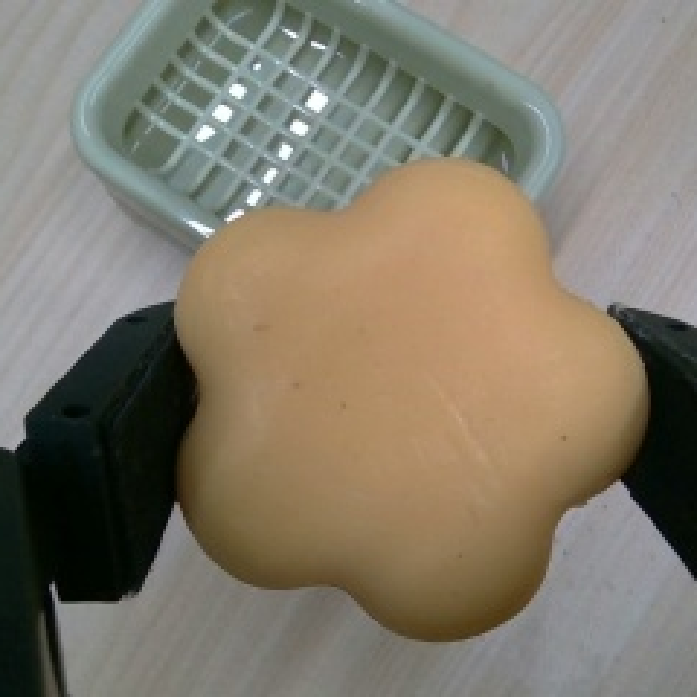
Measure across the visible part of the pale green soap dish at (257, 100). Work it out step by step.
True size ≈ 13.1 cm
Opposite edges: (74, 123), (559, 123)
Size in pixels = 559 − 74 = 485 px
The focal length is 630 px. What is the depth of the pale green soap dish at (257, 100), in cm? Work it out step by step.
Distance = focal length × true size ÷ size in pixels = 630 × 13.1 ÷ 485 = 17.0 cm
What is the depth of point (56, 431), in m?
0.068
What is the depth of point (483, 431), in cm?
7.6
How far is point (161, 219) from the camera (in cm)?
17.0
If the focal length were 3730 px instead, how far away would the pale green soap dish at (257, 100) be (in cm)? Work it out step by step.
Distance = focal length × true size ÷ size in pixels = 3730 × 13.1 ÷ 485 = 100.7 cm
